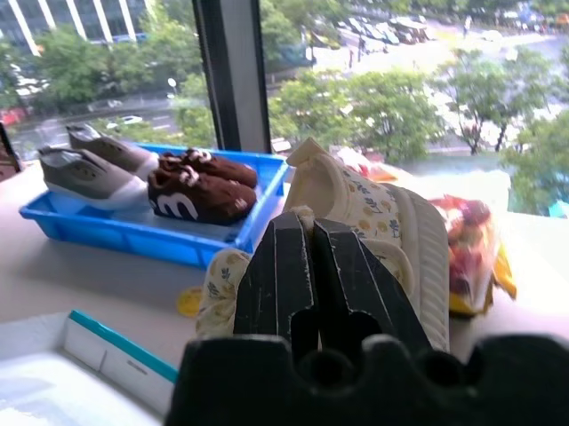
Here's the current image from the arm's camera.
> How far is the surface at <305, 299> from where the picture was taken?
I'd say 6.4 cm.
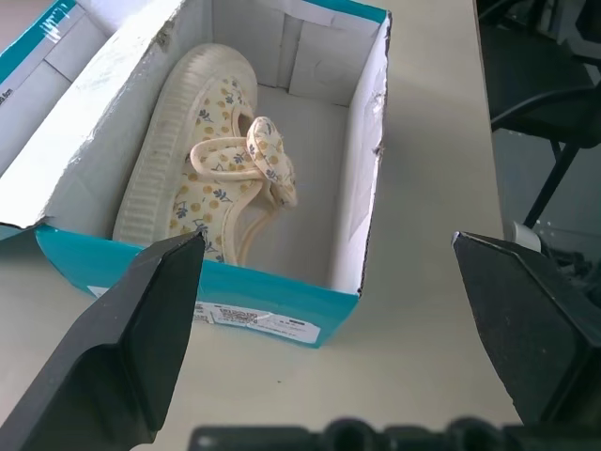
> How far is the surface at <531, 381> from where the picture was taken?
I'd say 7.0 cm.
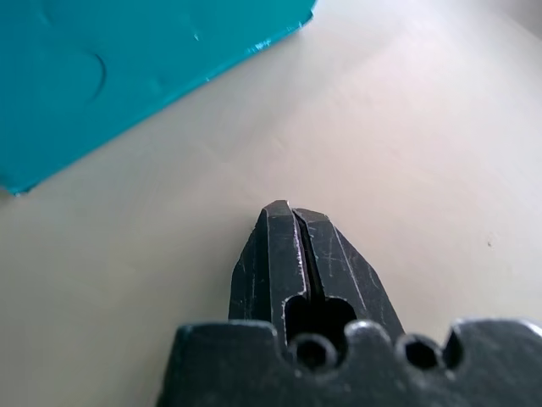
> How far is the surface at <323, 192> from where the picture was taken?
I'd say 12.0 cm.
